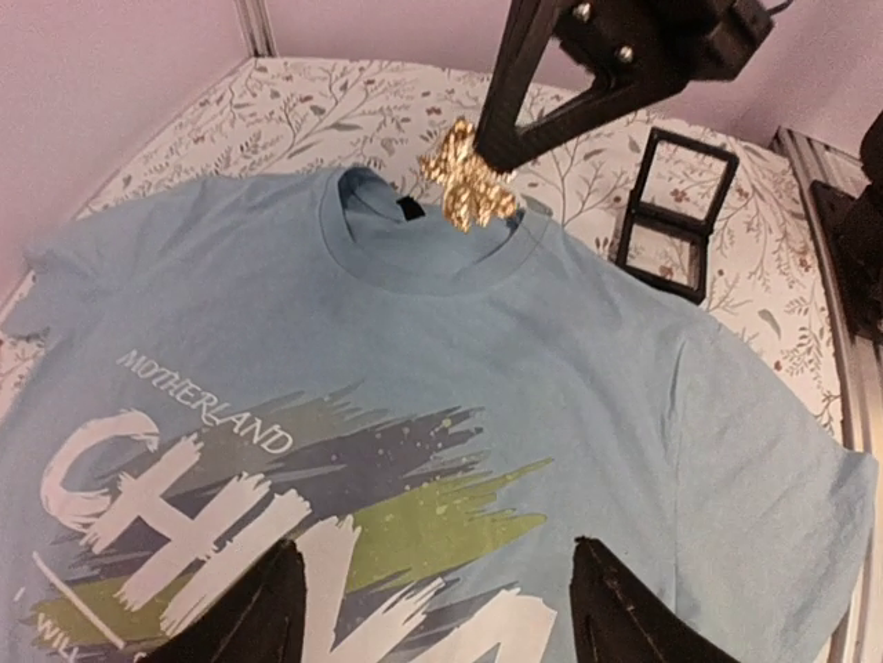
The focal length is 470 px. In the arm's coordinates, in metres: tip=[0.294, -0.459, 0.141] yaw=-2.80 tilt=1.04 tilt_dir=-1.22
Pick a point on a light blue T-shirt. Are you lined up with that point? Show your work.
Light blue T-shirt: pixel (280, 358)
Where the gripper would land if lowered straight down: (443, 589)
Error right in the image ≈ -0.102 m
Error up in the image ≈ 0.132 m
Image right, in the arm's axes = (cos(yaw), sin(yaw)) = (cos(-2.80), sin(-2.80)) = (-0.942, -0.335)
Image up, in the arm's axes = (-sin(yaw), cos(yaw)) = (0.335, -0.942)
Move = error right * image right + error up * image up = -0.102 * (-0.942, -0.335) + 0.132 * (0.335, -0.942) = (0.140, -0.090) m
Target = tip + move = (0.294, -0.459) + (0.140, -0.090) = (0.434, -0.549) m
Distance to move = sqrt(0.140^2 + (-0.090)^2) = 0.166 m
Lined up (within 0.02 m)? 0.166 >= 0.02, so no
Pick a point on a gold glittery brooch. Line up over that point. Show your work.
Gold glittery brooch: pixel (476, 194)
Where the gripper would land if lowered straight down: (443, 589)
Error right in the image ≈ 0.013 m
Error up in the image ≈ 0.121 m
Image right, in the arm's axes = (cos(yaw), sin(yaw)) = (cos(-2.80), sin(-2.80)) = (-0.942, -0.335)
Image up, in the arm's axes = (-sin(yaw), cos(yaw)) = (0.335, -0.942)
Move = error right * image right + error up * image up = 0.013 * (-0.942, -0.335) + 0.121 * (0.335, -0.942) = (0.028, -0.118) m
Target = tip + move = (0.294, -0.459) + (0.028, -0.118) = (0.322, -0.577) m
Distance to move = sqrt(0.028^2 + (-0.118)^2) = 0.121 m
Lined up before the move (within 0.02 m)? 0.121 >= 0.02, so no
